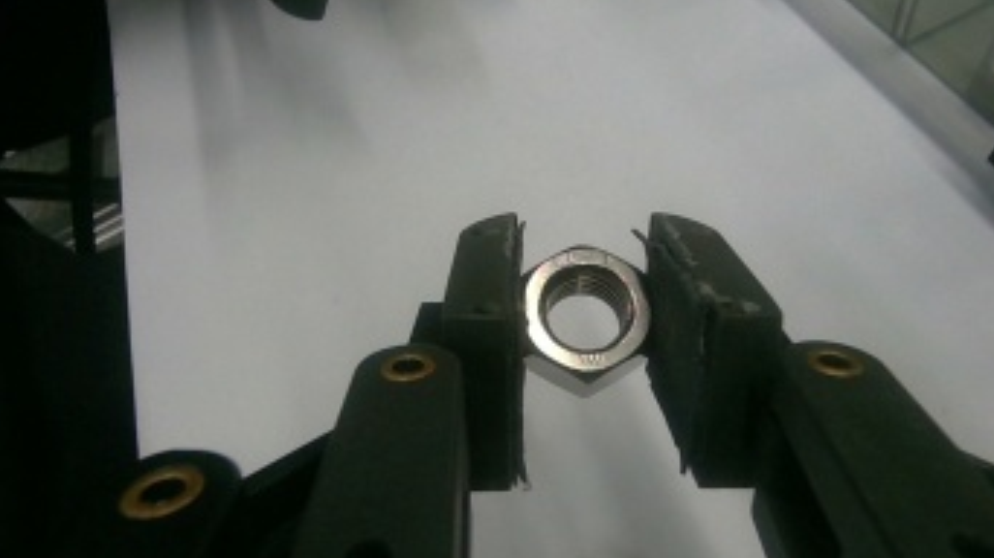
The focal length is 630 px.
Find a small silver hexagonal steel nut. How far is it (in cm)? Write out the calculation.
Position in the image: (579, 271)
Endpoints: (587, 248), (587, 393)
Apparent size = 393 - 248 = 145 px
Actual size: about 2.1 cm
Distance = focal length * actual size / apparent size = 630 * 2.1 / 145 = 9.1 cm
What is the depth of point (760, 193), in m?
0.169
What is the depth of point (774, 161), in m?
0.173
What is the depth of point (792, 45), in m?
0.190
